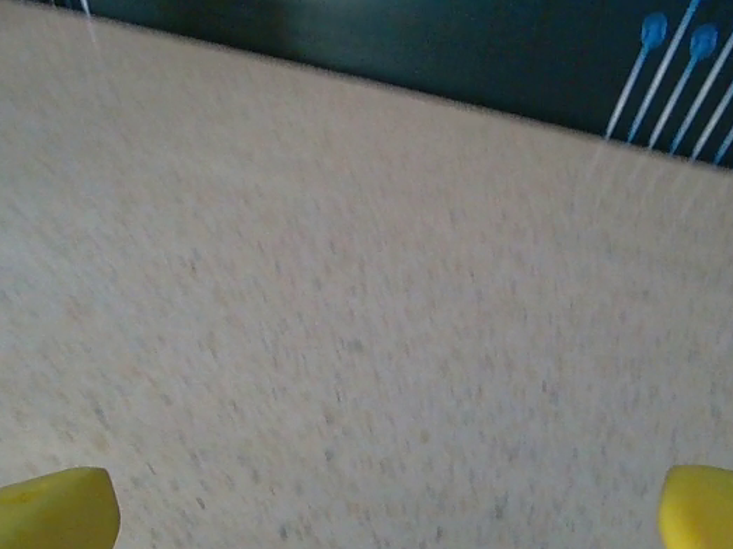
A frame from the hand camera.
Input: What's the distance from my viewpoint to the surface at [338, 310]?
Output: 293 mm
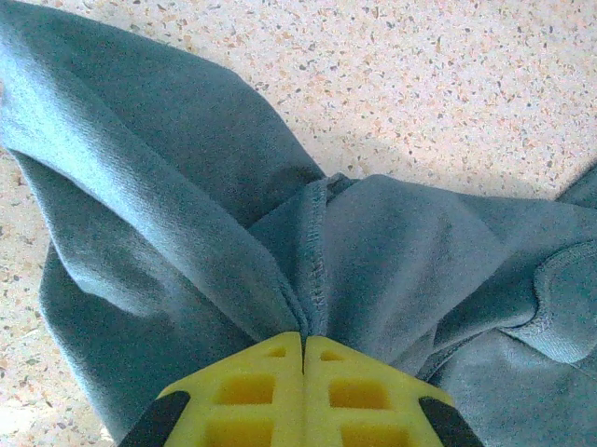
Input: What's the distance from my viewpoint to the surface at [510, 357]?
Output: 193 mm
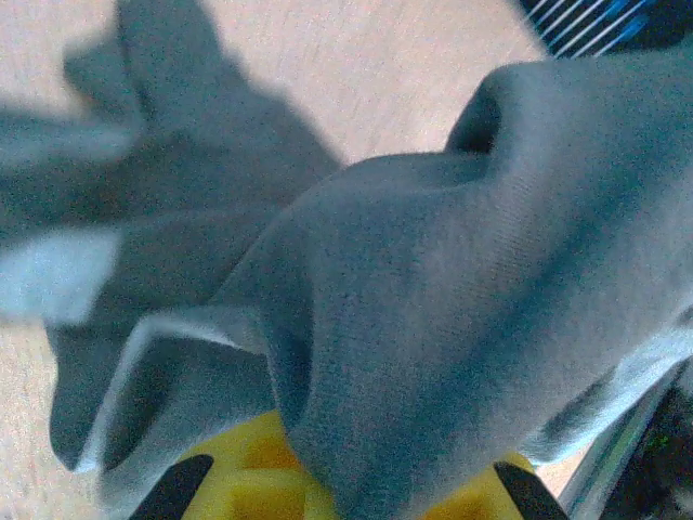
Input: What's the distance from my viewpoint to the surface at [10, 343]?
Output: 200 mm
